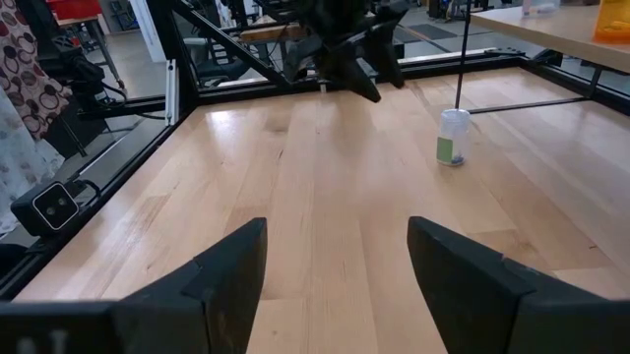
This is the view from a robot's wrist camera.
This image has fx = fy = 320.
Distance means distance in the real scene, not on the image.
- Distance, pixel [435, 108] to pixel [88, 23]?
- approx. 404.7 centimeters
- checking depth order, pixel [51, 105] or pixel [220, 256] nearer the camera?
- pixel [220, 256]
- Quick one: depth of pixel [541, 256]?
- approx. 25.6 centimeters
- Which of pixel [435, 108] and pixel [264, 293] is the camera farther from?
- pixel [435, 108]
- Depth reading at pixel [296, 142]?
- approx. 50.3 centimeters
- Please tell me the depth of pixel [88, 23] as seen from the camera.
- approx. 329.2 centimeters
- How far is pixel [220, 256] to pixel [264, 293]?
- approx. 20.3 centimeters
